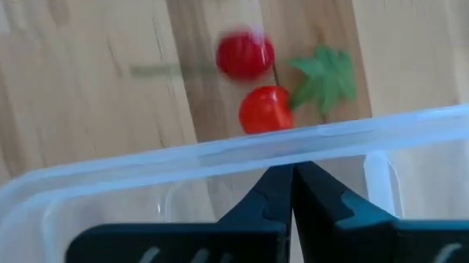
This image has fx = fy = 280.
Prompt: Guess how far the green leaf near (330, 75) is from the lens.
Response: 13.4 cm

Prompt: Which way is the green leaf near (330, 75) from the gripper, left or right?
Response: Right

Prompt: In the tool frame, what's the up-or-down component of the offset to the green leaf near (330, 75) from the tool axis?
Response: Up by 2.7 cm

